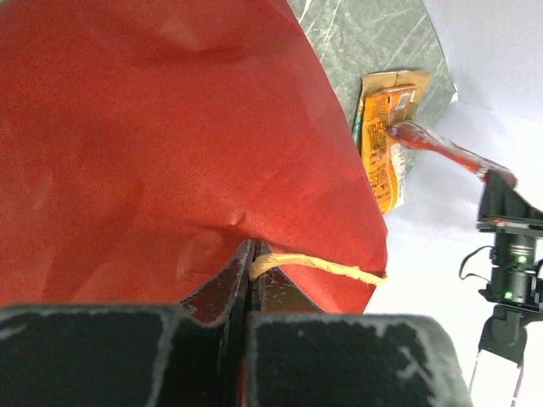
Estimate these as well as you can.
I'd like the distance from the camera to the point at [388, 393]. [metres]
0.029 m.
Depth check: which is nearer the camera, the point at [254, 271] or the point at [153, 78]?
The point at [254, 271].
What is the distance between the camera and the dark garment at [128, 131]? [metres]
I don't see any dark garment in this image.
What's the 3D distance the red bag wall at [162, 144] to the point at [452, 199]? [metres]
0.890 m.
